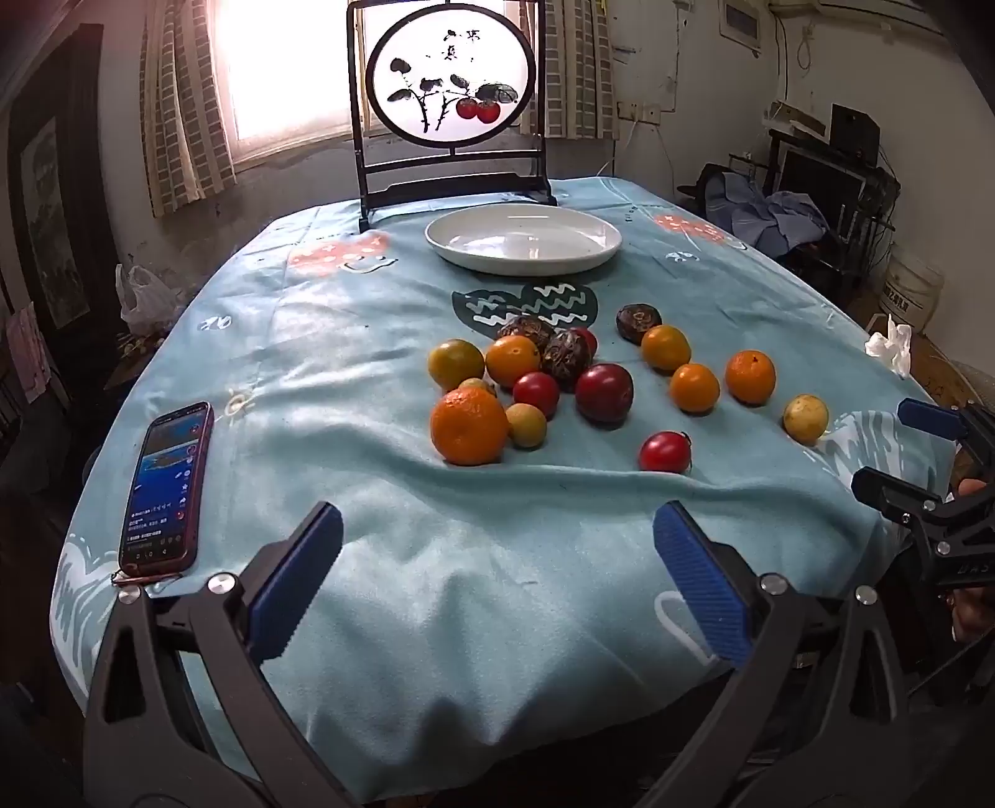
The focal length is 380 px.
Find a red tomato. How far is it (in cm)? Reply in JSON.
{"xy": [536, 388], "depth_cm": 24.7}
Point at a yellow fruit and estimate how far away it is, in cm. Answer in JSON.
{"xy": [527, 422], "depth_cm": 23.1}
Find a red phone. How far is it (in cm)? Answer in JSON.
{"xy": [181, 470], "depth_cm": 21.0}
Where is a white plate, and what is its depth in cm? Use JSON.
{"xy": [527, 239], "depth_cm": 50.1}
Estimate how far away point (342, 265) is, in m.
0.461
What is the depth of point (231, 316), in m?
0.374
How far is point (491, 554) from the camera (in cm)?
17.9
